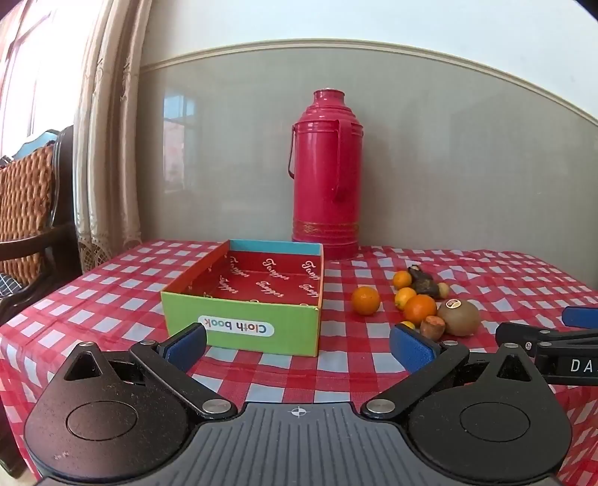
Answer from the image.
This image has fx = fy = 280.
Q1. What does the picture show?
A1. A robot gripper faces a checked tablecloth holding an open box, a tall red flask, and a small group of fruit and other round items.

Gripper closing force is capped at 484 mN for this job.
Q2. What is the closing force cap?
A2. 484 mN

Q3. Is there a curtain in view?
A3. Yes, on the left.

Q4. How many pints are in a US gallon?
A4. 8 pints

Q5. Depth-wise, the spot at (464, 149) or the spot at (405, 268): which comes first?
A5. The spot at (405, 268).

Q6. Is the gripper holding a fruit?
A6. No, the gripper's jaws are open and empty.

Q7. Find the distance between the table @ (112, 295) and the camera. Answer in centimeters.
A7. Approximately 35.4 cm.

